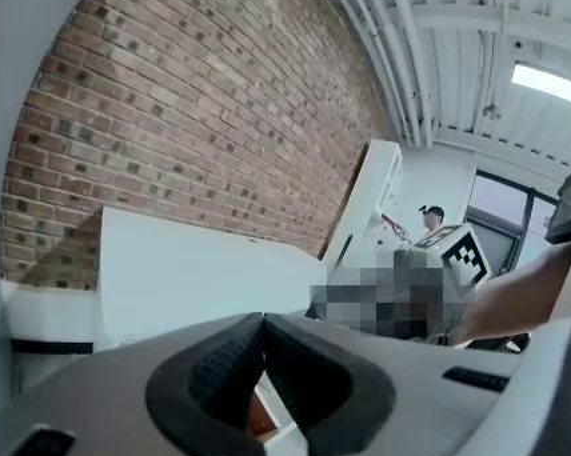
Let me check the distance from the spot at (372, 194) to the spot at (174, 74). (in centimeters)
Estimated: 176.3cm.

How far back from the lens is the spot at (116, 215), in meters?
The camera is 0.542m from the spot at (116, 215).

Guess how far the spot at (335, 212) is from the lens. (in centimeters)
About 170.3cm from the camera.

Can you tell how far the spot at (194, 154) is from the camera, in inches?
The camera is 27.3in from the spot at (194, 154).

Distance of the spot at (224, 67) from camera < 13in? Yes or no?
no

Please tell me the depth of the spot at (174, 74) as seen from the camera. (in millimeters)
Estimated at 513mm.

